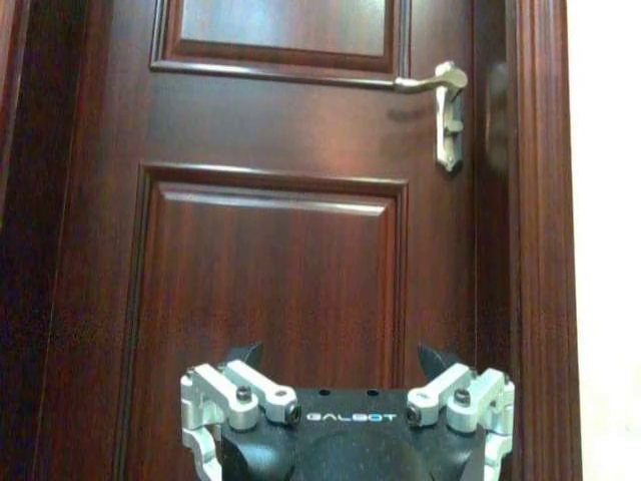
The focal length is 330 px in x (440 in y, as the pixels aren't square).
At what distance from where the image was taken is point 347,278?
21.47 inches

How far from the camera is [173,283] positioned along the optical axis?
1.753ft

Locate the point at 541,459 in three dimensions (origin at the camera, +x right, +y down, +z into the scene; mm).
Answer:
(270, 202, 410)

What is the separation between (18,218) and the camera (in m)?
0.457

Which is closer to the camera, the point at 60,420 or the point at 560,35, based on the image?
the point at 560,35

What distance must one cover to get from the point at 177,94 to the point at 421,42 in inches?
17.09

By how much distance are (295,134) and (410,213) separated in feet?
0.721

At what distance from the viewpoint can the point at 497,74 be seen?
1.661 feet

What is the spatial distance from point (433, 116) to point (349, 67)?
0.529 ft

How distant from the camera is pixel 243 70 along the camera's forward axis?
56.9 centimetres

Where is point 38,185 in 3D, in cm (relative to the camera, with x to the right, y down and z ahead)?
(-42.9, -6.6, 48.4)

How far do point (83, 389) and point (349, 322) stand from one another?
425 mm

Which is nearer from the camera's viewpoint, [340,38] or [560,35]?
[560,35]

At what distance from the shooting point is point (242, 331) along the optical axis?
0.533 metres

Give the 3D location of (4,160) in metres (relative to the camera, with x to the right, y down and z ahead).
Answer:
(-0.435, -0.086, 0.439)

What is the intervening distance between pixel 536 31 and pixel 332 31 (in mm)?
319

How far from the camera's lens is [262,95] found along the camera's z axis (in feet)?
1.856

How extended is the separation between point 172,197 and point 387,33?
0.432m

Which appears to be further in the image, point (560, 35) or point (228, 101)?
point (228, 101)

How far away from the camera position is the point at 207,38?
22.60 inches

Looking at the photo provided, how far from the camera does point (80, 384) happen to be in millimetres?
508
